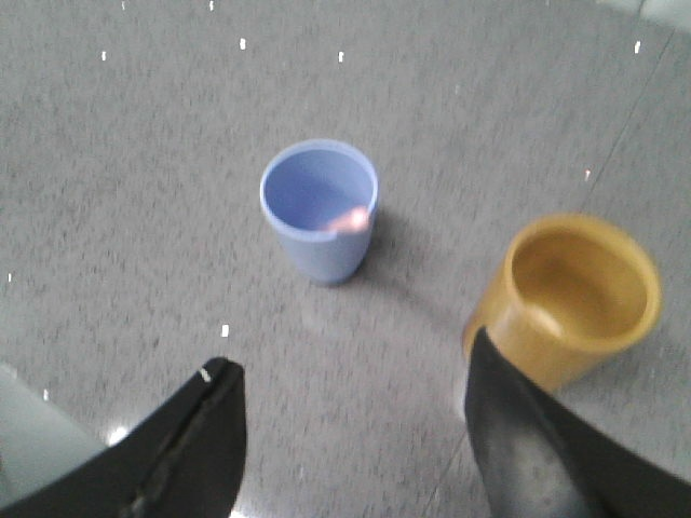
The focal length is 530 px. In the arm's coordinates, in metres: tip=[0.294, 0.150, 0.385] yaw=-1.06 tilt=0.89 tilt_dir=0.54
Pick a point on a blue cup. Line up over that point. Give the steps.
Blue cup: pixel (317, 178)
Spot straight below the gripper: (370, 505)
Offset right in the image: about -0.030 m
Offset up in the image: about 0.209 m
Image right, in the arm's axes = (cos(yaw), sin(yaw)) = (cos(-1.06), sin(-1.06)) = (0.489, -0.872)
Image up, in the arm's axes = (-sin(yaw), cos(yaw)) = (0.872, 0.489)
Move = offset right * image right + offset up * image up = -0.030 * (0.489, -0.872) + 0.209 * (0.872, 0.489) = (0.168, 0.128) m
New position = tip + move = (0.294, 0.150) + (0.168, 0.128) = (0.462, 0.278) m
Distance to move = sqrt(0.168^2 + 0.128^2) = 0.211 m
Already lined up (within 0.02 m)? 0.211 >= 0.02, so no
